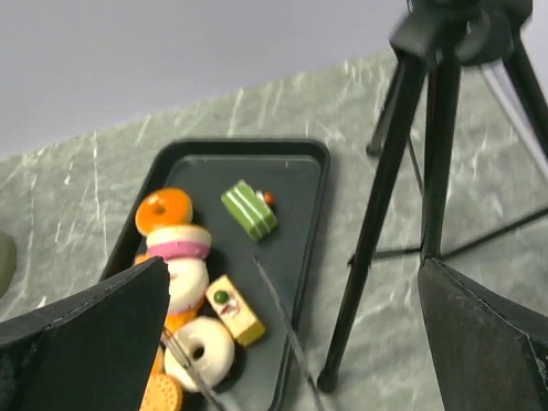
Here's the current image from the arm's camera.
Input: The surface at <364, 114> and the surface at <506, 143>: which is further from the camera?
Output: the surface at <364, 114>
Input: Compute the depth of the surface at <202, 307> in camera coordinates.
Output: 471 millimeters
Input: Give me the depth of the surface at <96, 74>.
Output: 637 millimeters
Input: How far away from the viewer does the surface at <54, 208> sit?
Output: 631 millimeters
Input: If you stretched a string from the surface at <506, 143> straight to the surface at <202, 307>, how long would it be?
Output: 396 millimeters
Input: please estimate depth for the surface at <189, 112>
Output: 669 millimeters
Input: What's the camera depth reading for the surface at <274, 112>?
Output: 621 millimeters
